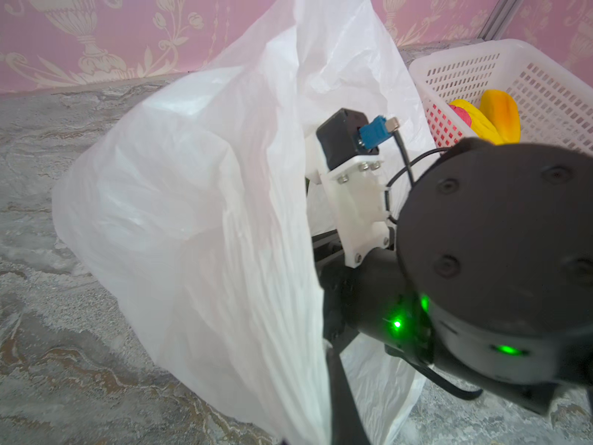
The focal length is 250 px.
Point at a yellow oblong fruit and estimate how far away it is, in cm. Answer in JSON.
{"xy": [497, 105], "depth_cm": 42.4}
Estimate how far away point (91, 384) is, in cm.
23.2
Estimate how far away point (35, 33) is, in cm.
36.2
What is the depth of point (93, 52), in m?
0.403
